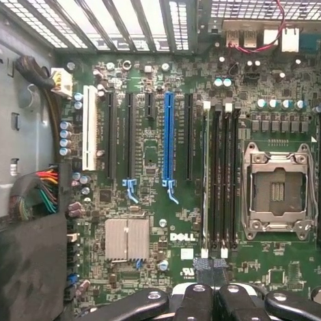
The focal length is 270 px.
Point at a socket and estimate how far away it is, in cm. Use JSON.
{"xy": [277, 190], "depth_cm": 28.9}
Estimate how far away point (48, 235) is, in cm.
23.2
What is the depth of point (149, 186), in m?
0.290
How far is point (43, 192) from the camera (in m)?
0.248
